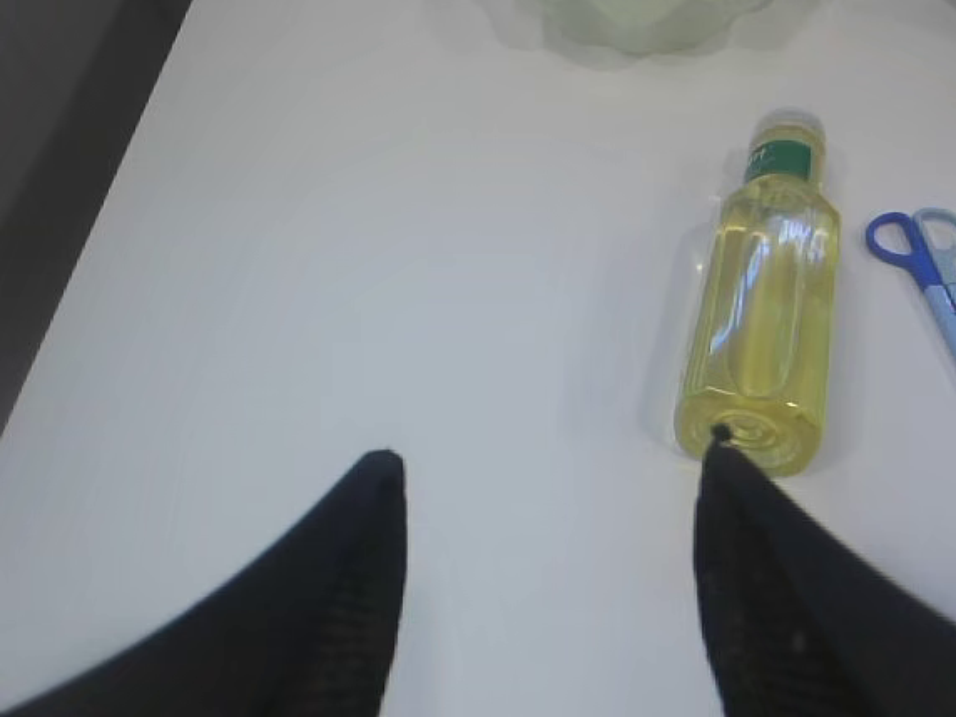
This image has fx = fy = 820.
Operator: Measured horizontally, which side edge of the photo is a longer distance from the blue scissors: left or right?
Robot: Left.
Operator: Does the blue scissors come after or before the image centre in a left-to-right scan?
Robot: After.
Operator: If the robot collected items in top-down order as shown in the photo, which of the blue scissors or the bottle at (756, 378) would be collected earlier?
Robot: The blue scissors.
